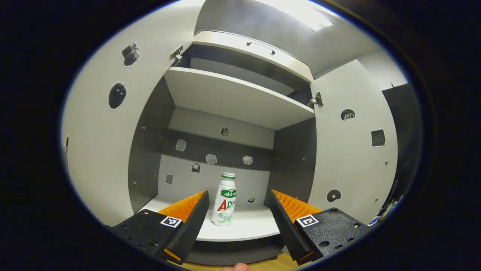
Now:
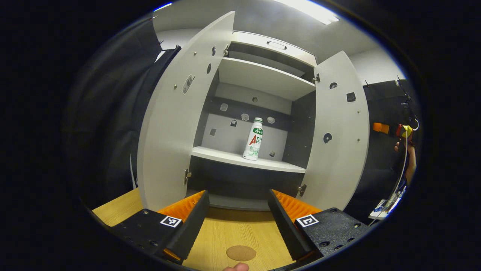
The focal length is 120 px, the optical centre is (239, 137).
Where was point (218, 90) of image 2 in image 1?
[173, 118]
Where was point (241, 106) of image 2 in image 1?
[205, 143]
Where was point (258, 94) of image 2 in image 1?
[229, 124]
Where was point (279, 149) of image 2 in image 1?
[260, 193]
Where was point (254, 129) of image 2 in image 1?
[224, 191]
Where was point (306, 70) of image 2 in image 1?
[297, 86]
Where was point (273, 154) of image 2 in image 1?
[252, 200]
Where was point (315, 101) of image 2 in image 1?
[315, 136]
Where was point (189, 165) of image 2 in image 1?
hidden
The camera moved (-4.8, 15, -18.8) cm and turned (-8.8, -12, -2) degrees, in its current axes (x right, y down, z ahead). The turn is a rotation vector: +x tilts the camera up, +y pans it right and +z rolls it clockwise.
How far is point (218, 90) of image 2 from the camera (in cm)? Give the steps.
Same point in image 1: (173, 118)
Lens distortion: too large to triangulate
Depth ≈ 64.7 cm
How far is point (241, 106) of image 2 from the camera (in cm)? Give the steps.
Same point in image 1: (205, 143)
Lens distortion: too large to triangulate
Depth ≈ 67.2 cm
